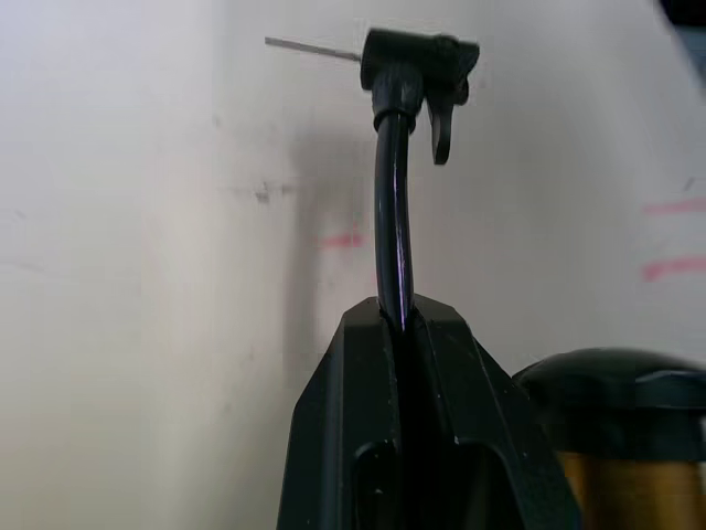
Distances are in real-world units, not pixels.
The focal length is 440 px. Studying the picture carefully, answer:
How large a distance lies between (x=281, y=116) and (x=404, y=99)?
0.191ft

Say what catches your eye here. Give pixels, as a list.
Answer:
- needle (296, 45)

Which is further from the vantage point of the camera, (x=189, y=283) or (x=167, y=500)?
(x=189, y=283)

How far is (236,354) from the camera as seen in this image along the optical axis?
0.116m

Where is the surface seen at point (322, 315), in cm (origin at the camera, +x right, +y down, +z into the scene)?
(-0.7, 1.4, 12.0)

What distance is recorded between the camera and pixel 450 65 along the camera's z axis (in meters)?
0.102

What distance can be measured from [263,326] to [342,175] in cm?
5.3

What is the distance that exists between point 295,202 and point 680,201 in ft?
0.394

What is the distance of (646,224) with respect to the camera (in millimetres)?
130

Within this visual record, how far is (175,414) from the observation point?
110mm

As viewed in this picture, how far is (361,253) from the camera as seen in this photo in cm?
12.7

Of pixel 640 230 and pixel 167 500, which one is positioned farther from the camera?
pixel 640 230

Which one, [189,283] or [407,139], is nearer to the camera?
[407,139]

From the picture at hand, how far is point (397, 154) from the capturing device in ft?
0.318

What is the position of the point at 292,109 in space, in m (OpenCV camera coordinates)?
(-0.019, -0.053, 0.147)

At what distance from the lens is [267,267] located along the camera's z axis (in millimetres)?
126

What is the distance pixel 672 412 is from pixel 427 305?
0.046 m

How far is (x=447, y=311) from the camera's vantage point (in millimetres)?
79
